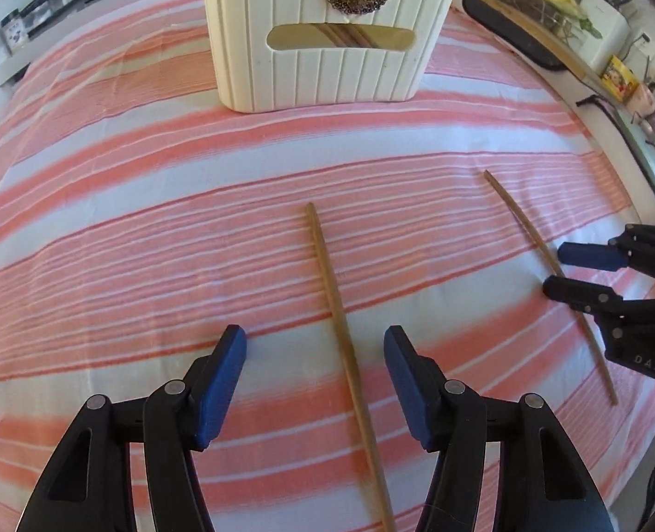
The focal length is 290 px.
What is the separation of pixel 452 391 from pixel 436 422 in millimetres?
12

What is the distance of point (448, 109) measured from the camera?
0.201 m

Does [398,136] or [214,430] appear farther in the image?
[398,136]

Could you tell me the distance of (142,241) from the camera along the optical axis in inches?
5.07

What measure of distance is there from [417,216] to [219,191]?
0.111 metres

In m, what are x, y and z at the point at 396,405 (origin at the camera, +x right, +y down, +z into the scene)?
(0.032, 0.064, 0.117)

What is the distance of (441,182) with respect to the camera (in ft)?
0.547

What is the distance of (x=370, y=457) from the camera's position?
107 millimetres

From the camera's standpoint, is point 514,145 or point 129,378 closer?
point 129,378

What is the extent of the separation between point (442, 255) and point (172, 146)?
17.6 cm

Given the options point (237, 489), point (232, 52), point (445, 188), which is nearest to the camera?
point (237, 489)

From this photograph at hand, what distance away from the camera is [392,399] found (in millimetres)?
118

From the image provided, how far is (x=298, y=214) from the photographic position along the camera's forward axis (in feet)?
0.476

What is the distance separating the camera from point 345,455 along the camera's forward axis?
0.349 ft

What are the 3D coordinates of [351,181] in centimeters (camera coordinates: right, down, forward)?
(1.4, -4.8, 15.7)

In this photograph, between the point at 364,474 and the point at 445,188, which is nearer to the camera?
the point at 364,474

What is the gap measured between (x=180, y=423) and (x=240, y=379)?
5.5 centimetres

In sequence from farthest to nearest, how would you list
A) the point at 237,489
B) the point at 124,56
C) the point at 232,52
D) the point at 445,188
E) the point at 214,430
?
the point at 124,56
the point at 445,188
the point at 232,52
the point at 237,489
the point at 214,430

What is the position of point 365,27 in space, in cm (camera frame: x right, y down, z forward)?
(2.5, -14.5, 12.8)

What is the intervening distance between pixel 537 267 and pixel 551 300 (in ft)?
0.084

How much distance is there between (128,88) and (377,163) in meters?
0.229

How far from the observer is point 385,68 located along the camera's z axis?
0.524 ft

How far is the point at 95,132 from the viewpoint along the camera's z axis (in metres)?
0.151
